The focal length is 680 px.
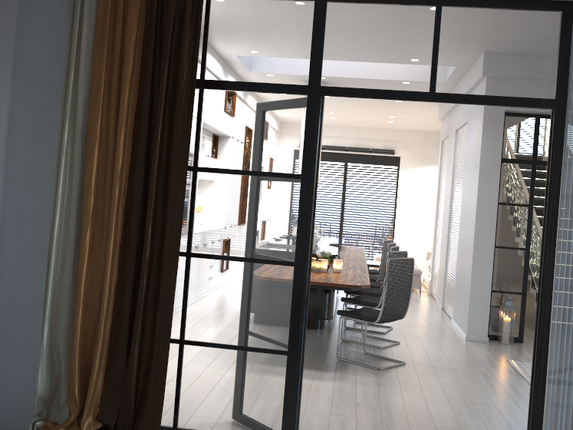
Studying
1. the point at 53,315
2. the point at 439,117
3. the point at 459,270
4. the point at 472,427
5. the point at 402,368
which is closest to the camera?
the point at 53,315

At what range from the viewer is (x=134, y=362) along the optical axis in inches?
146

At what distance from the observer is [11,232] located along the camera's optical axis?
395cm

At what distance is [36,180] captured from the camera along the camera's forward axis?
3.93 meters

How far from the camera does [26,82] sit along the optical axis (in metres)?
3.93

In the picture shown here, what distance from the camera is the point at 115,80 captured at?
12.4ft

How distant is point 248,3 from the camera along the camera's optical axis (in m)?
4.01

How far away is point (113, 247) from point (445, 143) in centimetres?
881

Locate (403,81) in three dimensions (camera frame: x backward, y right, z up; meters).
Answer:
(-3.92, 0.67, 0.77)

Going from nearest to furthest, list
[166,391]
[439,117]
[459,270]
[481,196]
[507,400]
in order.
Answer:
[166,391]
[507,400]
[481,196]
[459,270]
[439,117]

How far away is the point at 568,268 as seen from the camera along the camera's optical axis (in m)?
3.58

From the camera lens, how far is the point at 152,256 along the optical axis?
147 inches

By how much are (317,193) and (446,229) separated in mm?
6483

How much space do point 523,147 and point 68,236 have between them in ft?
19.5

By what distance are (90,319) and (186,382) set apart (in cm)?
71

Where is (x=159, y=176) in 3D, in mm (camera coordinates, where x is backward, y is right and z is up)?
(-3743, -700, 215)

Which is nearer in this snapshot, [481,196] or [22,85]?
[22,85]

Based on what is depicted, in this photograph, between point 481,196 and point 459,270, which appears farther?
point 459,270

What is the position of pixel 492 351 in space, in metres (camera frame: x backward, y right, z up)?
(-7.50, 2.24, -1.48)

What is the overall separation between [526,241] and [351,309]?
8.75ft

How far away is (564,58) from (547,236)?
100 cm

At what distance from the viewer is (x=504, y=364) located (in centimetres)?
689

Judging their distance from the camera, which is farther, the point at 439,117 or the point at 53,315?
the point at 439,117
